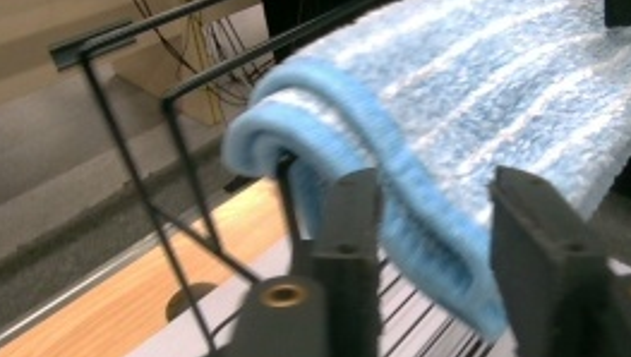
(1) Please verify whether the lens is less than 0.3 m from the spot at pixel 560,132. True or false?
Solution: true
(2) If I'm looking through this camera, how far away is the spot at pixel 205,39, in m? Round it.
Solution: 1.57 m
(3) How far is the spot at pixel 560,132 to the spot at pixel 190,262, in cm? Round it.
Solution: 39 cm
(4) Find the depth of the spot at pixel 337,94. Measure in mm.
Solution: 148 mm
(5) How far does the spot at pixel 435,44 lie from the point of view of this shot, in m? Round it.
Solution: 0.17 m
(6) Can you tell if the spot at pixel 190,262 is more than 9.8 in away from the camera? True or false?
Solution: true
